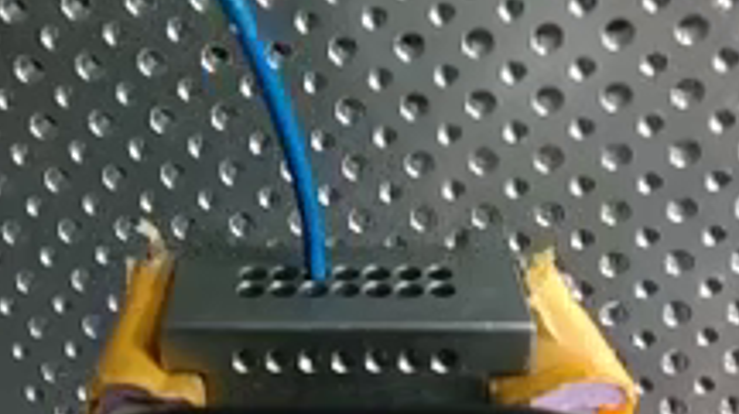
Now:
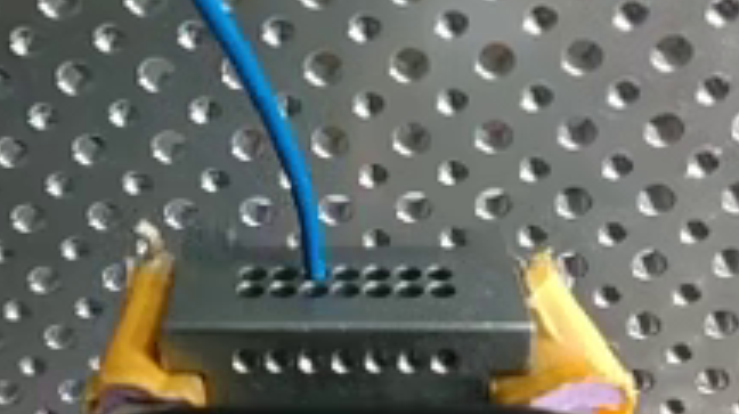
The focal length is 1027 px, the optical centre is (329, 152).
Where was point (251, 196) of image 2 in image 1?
hidden
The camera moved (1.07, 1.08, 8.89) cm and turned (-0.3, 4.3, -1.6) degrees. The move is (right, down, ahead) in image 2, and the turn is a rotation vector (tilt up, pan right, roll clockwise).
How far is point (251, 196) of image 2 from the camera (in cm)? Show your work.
Same point in image 1: hidden, so can't triangulate
Depth by eye ≈ 26.4 cm
